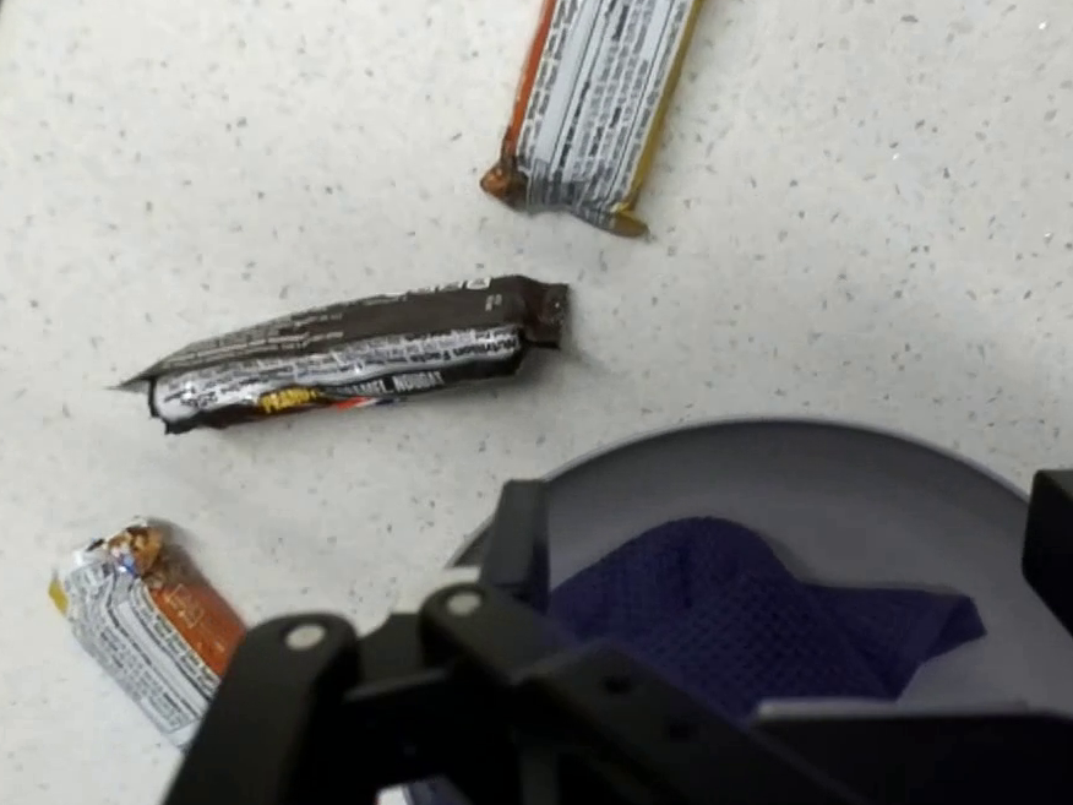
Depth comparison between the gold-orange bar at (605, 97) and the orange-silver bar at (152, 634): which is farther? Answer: orange-silver bar
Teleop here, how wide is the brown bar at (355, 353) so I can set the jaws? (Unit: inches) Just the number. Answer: 1.2
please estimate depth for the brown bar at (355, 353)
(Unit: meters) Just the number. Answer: 0.266
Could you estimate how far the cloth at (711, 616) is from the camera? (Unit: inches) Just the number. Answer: 10.5
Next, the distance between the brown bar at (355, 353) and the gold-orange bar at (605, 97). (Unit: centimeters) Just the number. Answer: 10.4
